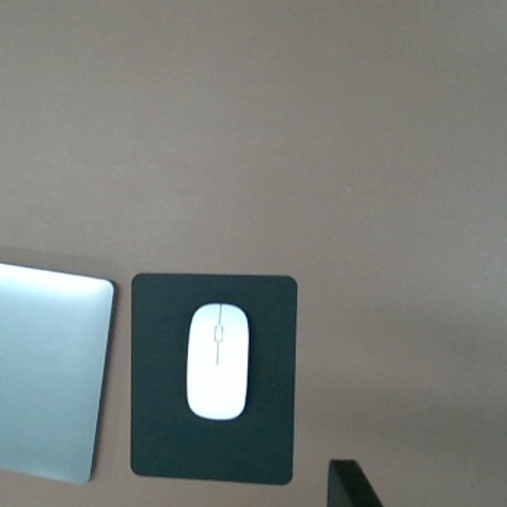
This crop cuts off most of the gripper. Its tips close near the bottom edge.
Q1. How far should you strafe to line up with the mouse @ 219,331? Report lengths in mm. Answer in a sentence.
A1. The left/right gap between the gripper fingers and the mouse @ 219,331 measures 31 millimeters to the right.

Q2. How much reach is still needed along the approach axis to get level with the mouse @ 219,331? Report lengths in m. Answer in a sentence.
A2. The forward offset of the mouse @ 219,331 from the gripper's fingertips along the gripper's pointing direction is 0.382 meters.

